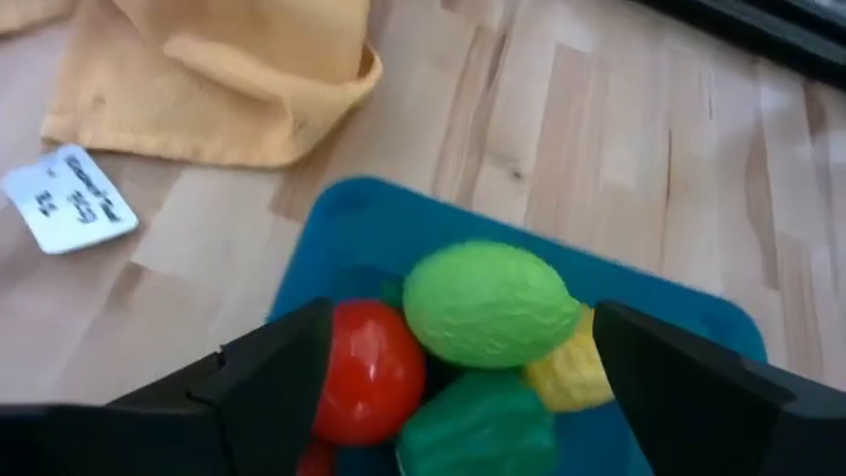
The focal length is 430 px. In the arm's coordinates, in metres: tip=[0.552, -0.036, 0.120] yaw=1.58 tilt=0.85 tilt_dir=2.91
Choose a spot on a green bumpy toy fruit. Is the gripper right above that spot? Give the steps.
Green bumpy toy fruit: pixel (492, 308)
Where the gripper would land: (414, 362)
Offset right in the picture ≈ 0.022 m
Offset up in the picture ≈ 0.015 m
Picture right, in the arm's axes = (cos(yaw), sin(yaw)) = (cos(1.58), sin(1.58)) = (-0.009, 1.000)
Picture up, in the arm's axes = (-sin(yaw), cos(yaw)) = (-1.000, -0.009)
Move = offset right * picture right + offset up * picture up = 0.022 * (-0.009, 1.000) + 0.015 * (-1.000, -0.009) = (-0.015, 0.022) m
Target = tip + move = (0.552, -0.036) + (-0.015, 0.022) = (0.537, -0.014) m
Distance to move = sqrt((-0.015)^2 + 0.022^2) = 0.027 m
Lined up (within 0.02 m)? 0.027 >= 0.02, so no
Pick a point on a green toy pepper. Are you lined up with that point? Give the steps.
Green toy pepper: pixel (480, 431)
Where the gripper would land: (414, 362)
Offset right in the picture ≈ 0.022 m
Offset up in the picture ≈ -0.024 m
Picture right, in the arm's axes = (cos(yaw), sin(yaw)) = (cos(1.58), sin(1.58)) = (-0.009, 1.000)
Picture up, in the arm's axes = (-sin(yaw), cos(yaw)) = (-1.000, -0.009)
Move = offset right * picture right + offset up * picture up = 0.022 * (-0.009, 1.000) + (-0.024) * (-1.000, -0.009) = (0.024, 0.022) m
Target = tip + move = (0.552, -0.036) + (0.024, 0.022) = (0.576, -0.014) m
Distance to move = sqrt(0.024^2 + 0.022^2) = 0.033 m
Lined up (within 0.02 m)? 0.033 >= 0.02, so no
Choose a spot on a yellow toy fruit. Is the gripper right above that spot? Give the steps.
Yellow toy fruit: pixel (565, 376)
Where the gripper would land: (414, 362)
Offset right in the picture ≈ 0.058 m
Offset up in the picture ≈ -0.005 m
Picture right, in the arm's axes = (cos(yaw), sin(yaw)) = (cos(1.58), sin(1.58)) = (-0.009, 1.000)
Picture up, in the arm's axes = (-sin(yaw), cos(yaw)) = (-1.000, -0.009)
Move = offset right * picture right + offset up * picture up = 0.058 * (-0.009, 1.000) + (-0.005) * (-1.000, -0.009) = (0.004, 0.058) m
Target = tip + move = (0.552, -0.036) + (0.004, 0.058) = (0.556, 0.022) m
Distance to move = sqrt(0.004^2 + 0.058^2) = 0.058 m
Lined up (within 0.02 m)? 0.058 >= 0.02, so no
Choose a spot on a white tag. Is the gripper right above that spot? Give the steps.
White tag: pixel (62, 193)
Where the gripper would land: (414, 362)
Offset right in the picture ≈ -0.157 m
Offset up in the picture ≈ 0.075 m
Picture right, in the arm's axes = (cos(yaw), sin(yaw)) = (cos(1.58), sin(1.58)) = (-0.009, 1.000)
Picture up, in the arm's axes = (-sin(yaw), cos(yaw)) = (-1.000, -0.009)
Move = offset right * picture right + offset up * picture up = -0.157 * (-0.009, 1.000) + 0.075 * (-1.000, -0.009) = (-0.074, -0.158) m
Target = tip + move = (0.552, -0.036) + (-0.074, -0.158) = (0.478, -0.194) m
Distance to move = sqrt((-0.074)^2 + (-0.158)^2) = 0.174 m
Lined up (within 0.02 m)? 0.174 >= 0.02, so no
